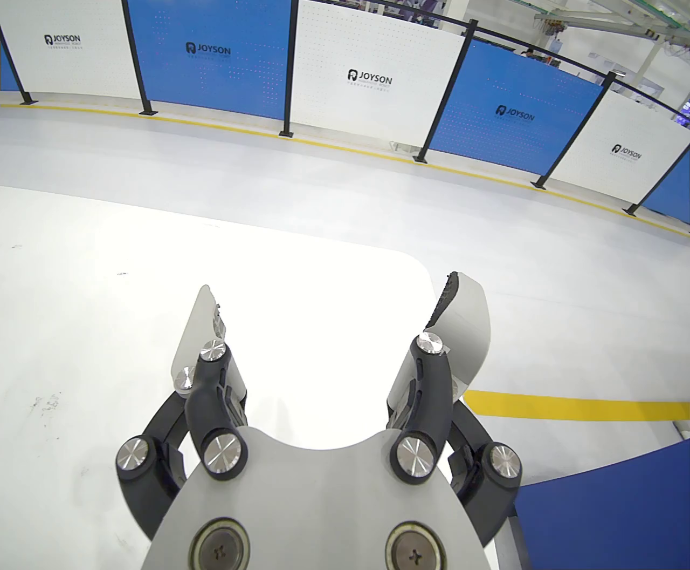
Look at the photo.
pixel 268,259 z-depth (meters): 0.40
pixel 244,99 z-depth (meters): 2.29
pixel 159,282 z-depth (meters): 0.34
